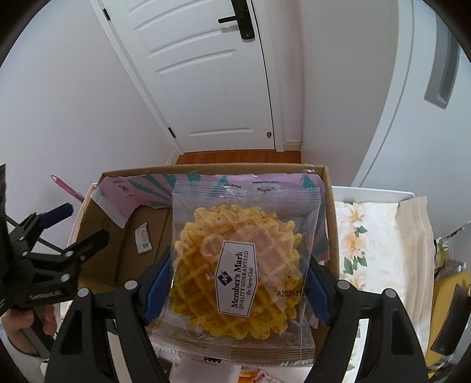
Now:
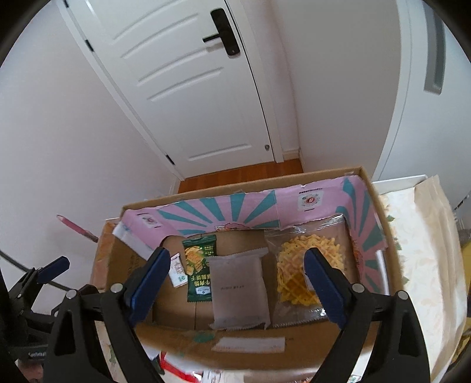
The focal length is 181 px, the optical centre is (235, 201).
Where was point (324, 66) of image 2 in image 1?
[328, 62]
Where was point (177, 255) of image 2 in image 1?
[144, 224]
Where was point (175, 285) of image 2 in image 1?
[139, 251]
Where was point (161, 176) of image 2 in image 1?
[160, 147]
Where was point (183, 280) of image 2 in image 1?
[146, 247]
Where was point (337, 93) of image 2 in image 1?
[335, 90]
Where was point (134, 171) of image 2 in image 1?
[134, 140]
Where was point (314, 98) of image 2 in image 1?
[318, 93]
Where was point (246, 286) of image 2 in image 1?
hidden
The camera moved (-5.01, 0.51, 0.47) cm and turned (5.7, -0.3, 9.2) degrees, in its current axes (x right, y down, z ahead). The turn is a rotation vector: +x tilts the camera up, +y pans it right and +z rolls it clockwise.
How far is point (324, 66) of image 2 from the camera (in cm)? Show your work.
In image 1: (328, 62)
Lens distortion: too large to triangulate
Depth ~ 30.1 cm
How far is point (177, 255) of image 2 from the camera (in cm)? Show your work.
In image 1: (144, 224)
Lens distortion: too large to triangulate
Depth ~ 27.1 cm
